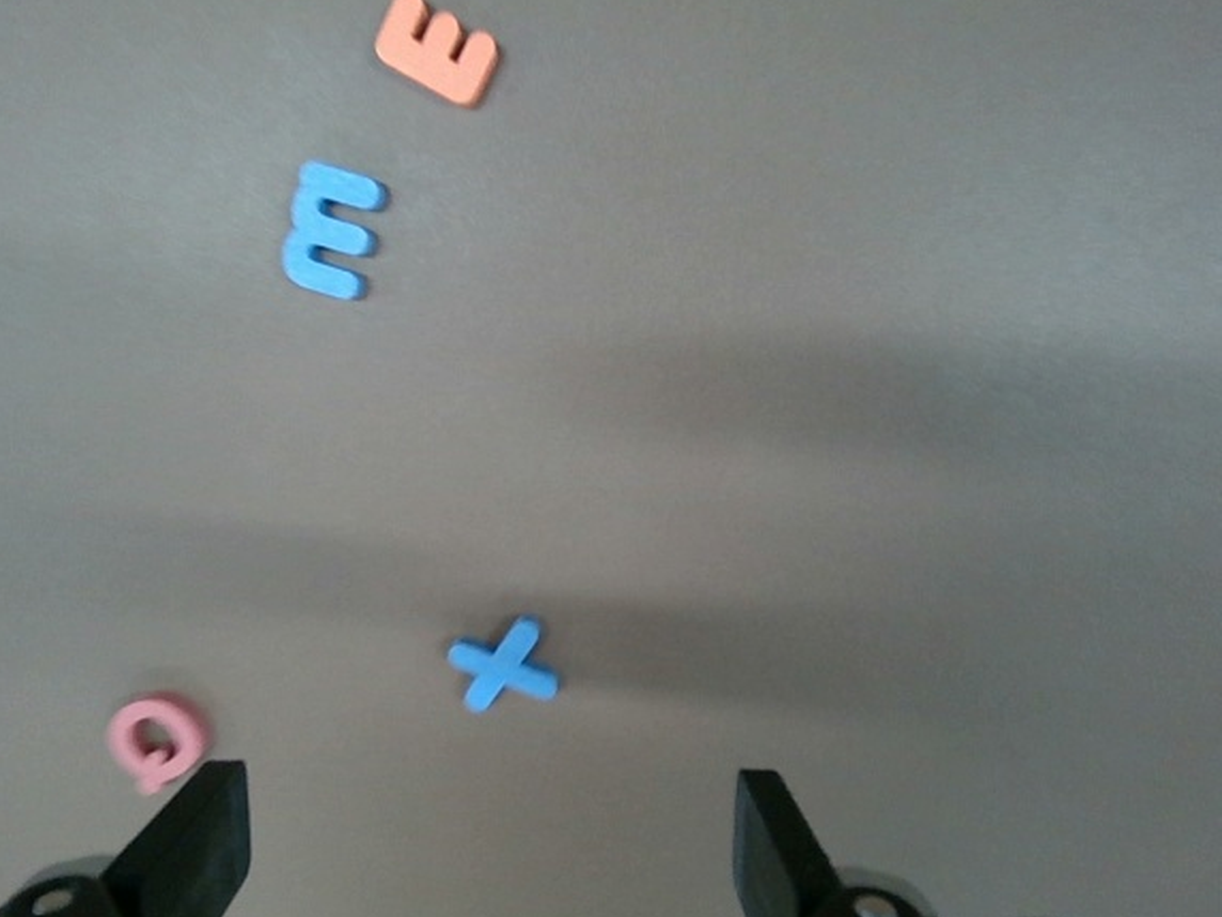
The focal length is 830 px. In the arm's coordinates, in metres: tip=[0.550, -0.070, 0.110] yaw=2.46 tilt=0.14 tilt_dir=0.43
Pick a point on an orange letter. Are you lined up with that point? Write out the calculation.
Orange letter: at (426, 48)
Where the gripper would land: (537, 602)
Offset right in the image: about -0.027 m
Offset up in the image: about 0.170 m
Image right, in the arm's axes = (cos(yaw), sin(yaw)) = (cos(2.46), sin(2.46)) = (-0.777, 0.630)
Image up, in the arm's axes = (-sin(yaw), cos(yaw)) = (-0.630, -0.777)
Move = offset right * image right + offset up * image up = -0.027 * (-0.777, 0.630) + 0.170 * (-0.630, -0.777) = (-0.086, -0.149) m
Target = tip + move = (0.550, -0.070) + (-0.086, -0.149) = (0.464, -0.219) m
Distance to move = sqrt((-0.086)^2 + (-0.149)^2) = 0.172 m
Lined up (within 0.02 m)? 0.172 >= 0.02, so no
